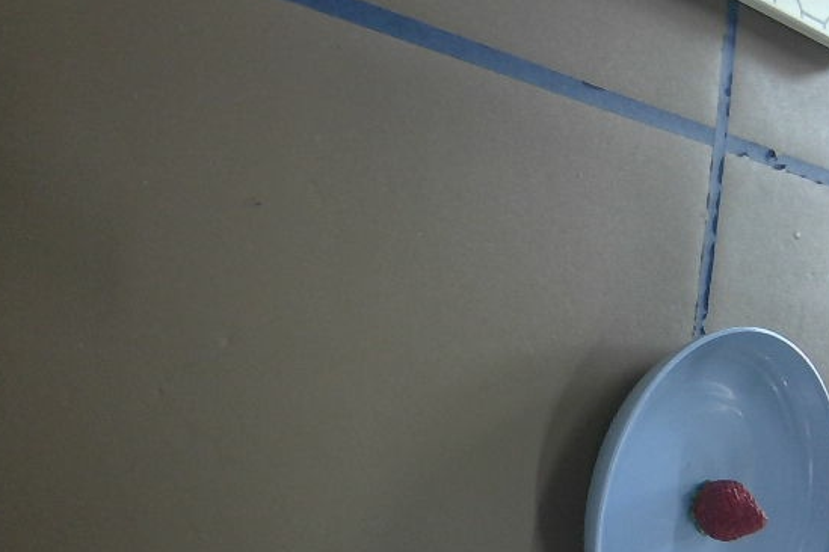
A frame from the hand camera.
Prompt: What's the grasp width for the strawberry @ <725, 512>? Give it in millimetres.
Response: 34 mm.

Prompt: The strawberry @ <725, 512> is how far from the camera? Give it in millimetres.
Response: 372 mm.

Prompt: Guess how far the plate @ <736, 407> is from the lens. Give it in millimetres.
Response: 401 mm.

